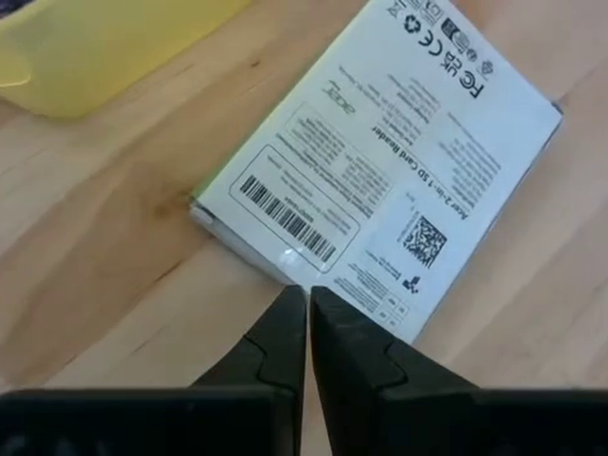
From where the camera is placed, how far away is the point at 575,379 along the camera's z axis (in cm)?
18.0

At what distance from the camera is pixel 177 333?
0.122 metres

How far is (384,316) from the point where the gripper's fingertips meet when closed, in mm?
37

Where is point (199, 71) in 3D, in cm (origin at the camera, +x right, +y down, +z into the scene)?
(-3.3, -5.0, 12.8)

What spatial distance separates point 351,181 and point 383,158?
14 mm

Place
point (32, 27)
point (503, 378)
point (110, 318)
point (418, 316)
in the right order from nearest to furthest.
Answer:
point (32, 27), point (110, 318), point (418, 316), point (503, 378)

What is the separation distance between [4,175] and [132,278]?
0.045 m

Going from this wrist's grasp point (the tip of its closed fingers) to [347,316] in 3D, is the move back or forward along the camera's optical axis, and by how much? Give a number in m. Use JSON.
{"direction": "back", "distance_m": 0.025}

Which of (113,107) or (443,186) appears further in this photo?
(443,186)

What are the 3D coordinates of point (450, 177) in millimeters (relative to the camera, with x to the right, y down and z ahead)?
(50, -17, 146)

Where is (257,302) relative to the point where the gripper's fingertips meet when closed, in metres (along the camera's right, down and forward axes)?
(-0.016, 0.004, 0.022)

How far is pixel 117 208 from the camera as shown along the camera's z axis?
0.386 feet

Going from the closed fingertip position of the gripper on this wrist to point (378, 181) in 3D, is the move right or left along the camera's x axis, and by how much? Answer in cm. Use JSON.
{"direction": "right", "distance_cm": 2.3}

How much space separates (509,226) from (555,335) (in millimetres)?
50

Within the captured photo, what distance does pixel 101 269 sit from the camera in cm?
11.5

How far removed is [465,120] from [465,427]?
0.430ft

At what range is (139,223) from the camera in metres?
0.120

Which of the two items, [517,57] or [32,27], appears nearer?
[32,27]

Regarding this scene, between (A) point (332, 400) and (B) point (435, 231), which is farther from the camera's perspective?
(B) point (435, 231)

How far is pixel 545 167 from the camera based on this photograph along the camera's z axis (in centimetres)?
17.7

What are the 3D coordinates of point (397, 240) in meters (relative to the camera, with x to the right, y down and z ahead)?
(0.030, 0.004, 0.138)

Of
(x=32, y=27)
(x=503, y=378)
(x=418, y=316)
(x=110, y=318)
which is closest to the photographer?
(x=32, y=27)

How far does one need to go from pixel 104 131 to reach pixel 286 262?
67 mm

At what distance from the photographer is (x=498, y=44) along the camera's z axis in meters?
0.171

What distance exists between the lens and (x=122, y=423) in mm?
33

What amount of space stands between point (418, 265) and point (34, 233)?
119mm

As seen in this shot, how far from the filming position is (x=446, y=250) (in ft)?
0.475
